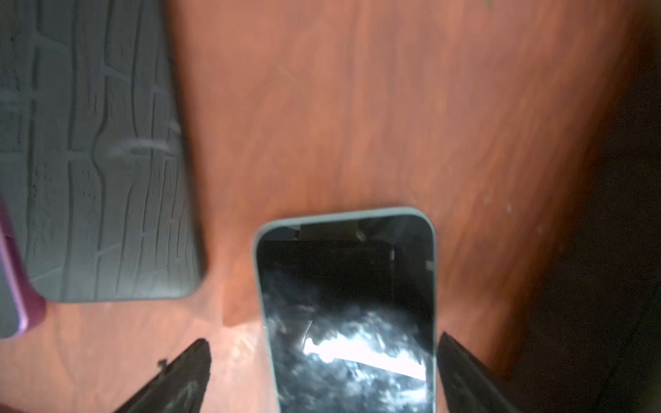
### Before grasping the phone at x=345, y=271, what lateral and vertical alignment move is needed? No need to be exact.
Right: 1 cm; up: 2 cm

